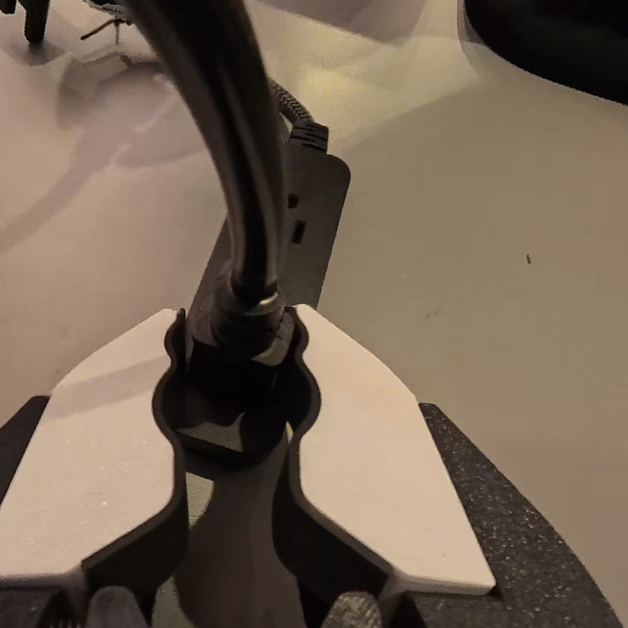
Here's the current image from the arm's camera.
Tell me the distance between the camera and the black plug at (243, 346). Measure in cm. Number only. Answer: 10.3
What's the 3D distance the black power strip at (310, 213) to the black plug at (243, 346), in cm? Number only. Answer: 7.8
What's the straight distance from the point at (66, 500) over to the point at (519, 324), in cm? Number only. Answer: 18.9
